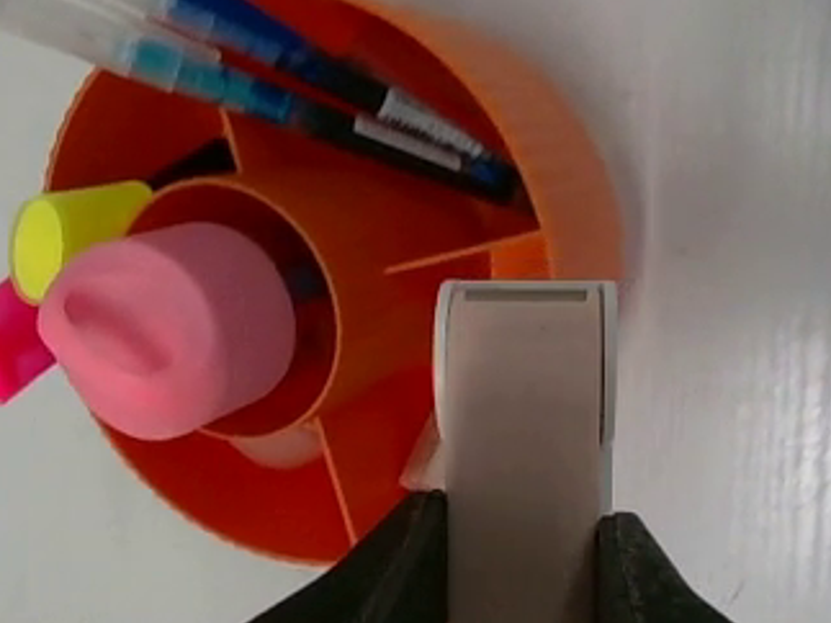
Q1. narrower than 80 mm, the pink-capped glue stick at pixel 165,328? True or false?
A1. True

Q2. So how far away from us is the pink-capped glue stick at pixel 165,328 in this picture? (Unit: mm) Reply in plain English.
A2. In camera coordinates, the pink-capped glue stick at pixel 165,328 has a depth of 198 mm.

Q3. Kindly provide the distance between the yellow highlighter at pixel 57,225 and the pink-capped glue stick at pixel 165,328. (Unit: mm) Reply in plain English.
A3. The 3D distance between the yellow highlighter at pixel 57,225 and the pink-capped glue stick at pixel 165,328 comes to 49 mm.

